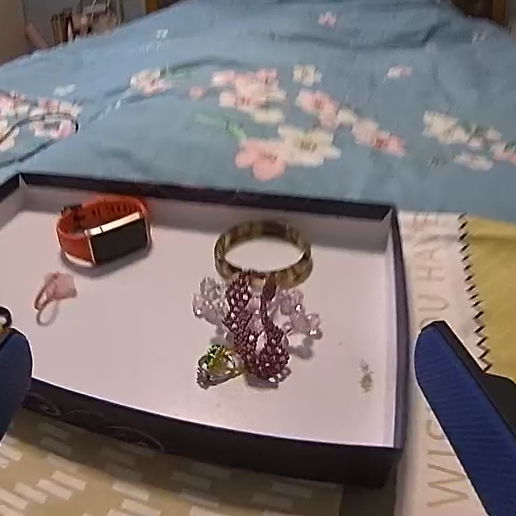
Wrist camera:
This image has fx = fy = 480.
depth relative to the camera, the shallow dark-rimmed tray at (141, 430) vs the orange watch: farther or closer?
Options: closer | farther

closer

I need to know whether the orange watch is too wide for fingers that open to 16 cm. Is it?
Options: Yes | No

No

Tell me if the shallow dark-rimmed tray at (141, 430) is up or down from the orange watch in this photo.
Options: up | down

down

